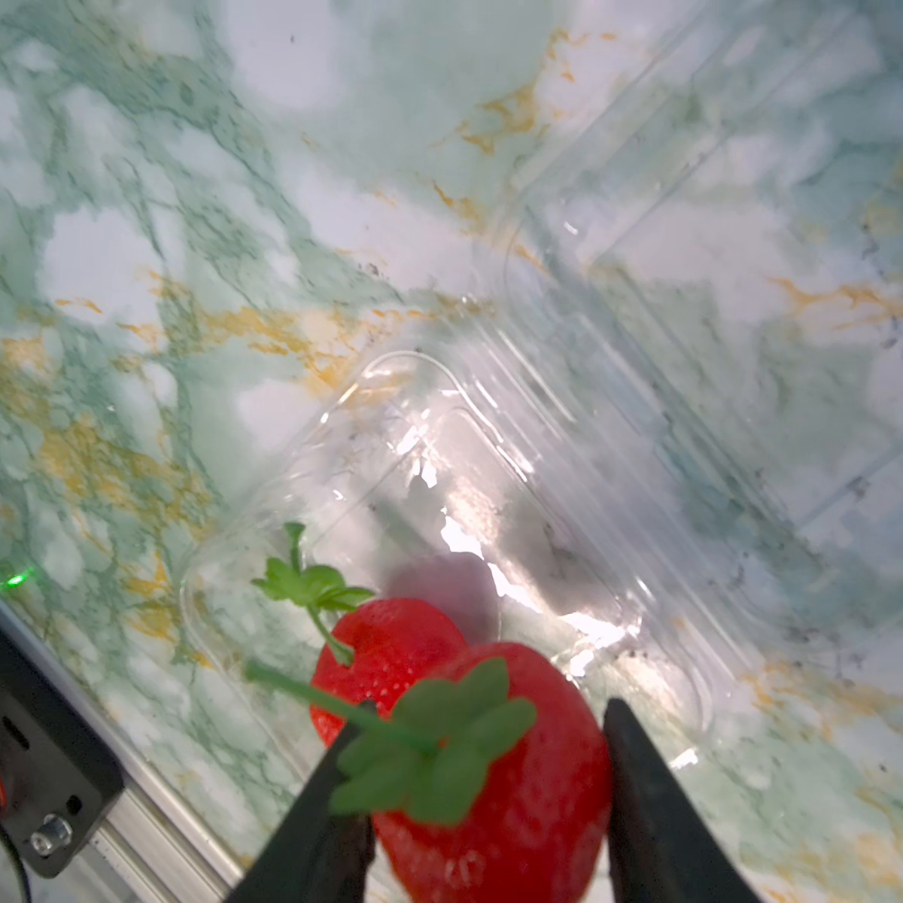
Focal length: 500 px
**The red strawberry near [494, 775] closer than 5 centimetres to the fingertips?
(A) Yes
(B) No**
A

